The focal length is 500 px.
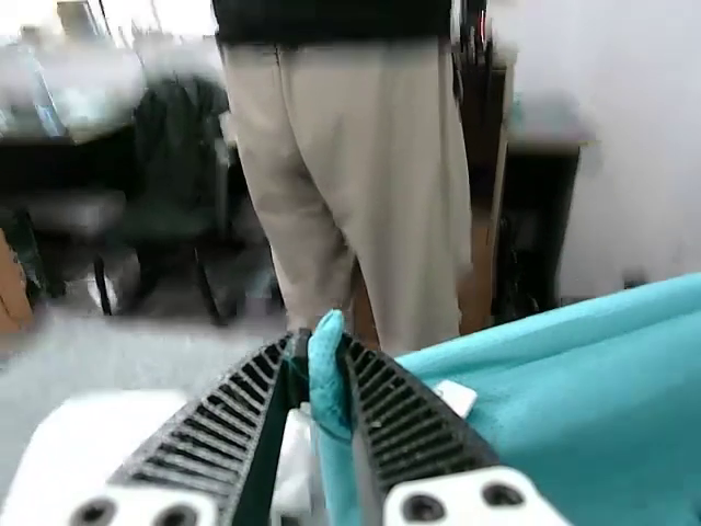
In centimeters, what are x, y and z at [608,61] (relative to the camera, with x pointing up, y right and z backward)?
(45.7, 63.3, -116.3)

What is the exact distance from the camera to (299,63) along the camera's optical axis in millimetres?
616

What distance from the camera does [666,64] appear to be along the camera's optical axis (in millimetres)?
1057

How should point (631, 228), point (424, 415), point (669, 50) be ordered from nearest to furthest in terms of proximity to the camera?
point (424, 415)
point (669, 50)
point (631, 228)

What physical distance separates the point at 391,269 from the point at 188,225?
3.256 ft

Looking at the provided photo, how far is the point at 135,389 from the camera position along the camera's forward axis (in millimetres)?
569

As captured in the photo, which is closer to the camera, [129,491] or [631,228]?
[129,491]

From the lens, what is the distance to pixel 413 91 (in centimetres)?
62.3

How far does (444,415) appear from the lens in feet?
0.31

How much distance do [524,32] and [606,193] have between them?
0.47 meters

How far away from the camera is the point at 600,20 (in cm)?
114.7

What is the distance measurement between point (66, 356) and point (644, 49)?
126.3cm

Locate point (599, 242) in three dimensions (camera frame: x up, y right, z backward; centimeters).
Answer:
(4.1, 70.0, -133.1)

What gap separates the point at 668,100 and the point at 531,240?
1.411 ft

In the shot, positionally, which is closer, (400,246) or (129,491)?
(129,491)

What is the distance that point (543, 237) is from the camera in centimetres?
129.6

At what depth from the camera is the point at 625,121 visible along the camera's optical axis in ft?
3.84

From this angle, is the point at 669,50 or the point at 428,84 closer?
the point at 428,84

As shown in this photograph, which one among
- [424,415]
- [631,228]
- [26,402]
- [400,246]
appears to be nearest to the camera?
[424,415]

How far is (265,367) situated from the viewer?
0.12m

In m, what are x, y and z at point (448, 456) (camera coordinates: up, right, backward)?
(-0.034, 0.019, -0.085)

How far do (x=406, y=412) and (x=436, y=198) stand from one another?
2.023 feet

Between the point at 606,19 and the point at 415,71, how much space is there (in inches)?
31.61
